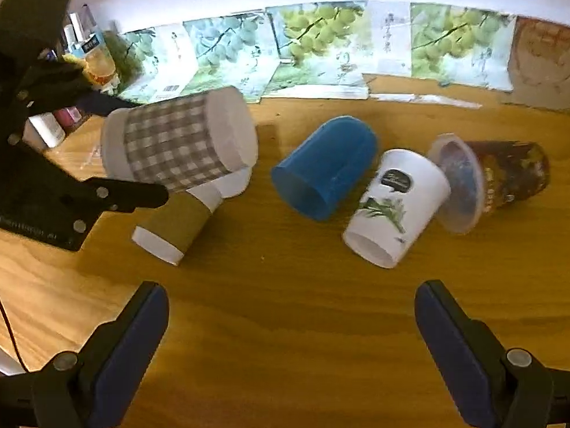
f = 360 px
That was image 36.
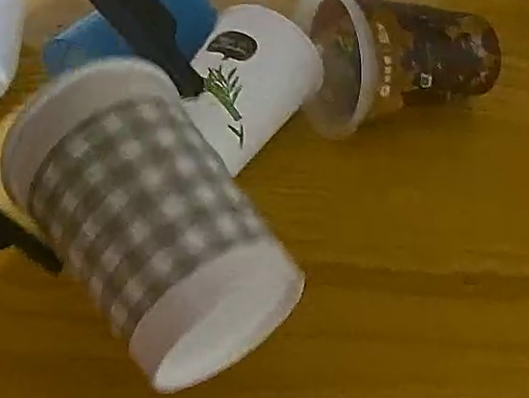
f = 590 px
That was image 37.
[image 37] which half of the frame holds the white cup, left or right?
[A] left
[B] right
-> [A]
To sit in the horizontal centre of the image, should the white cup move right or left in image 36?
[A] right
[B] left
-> [B]
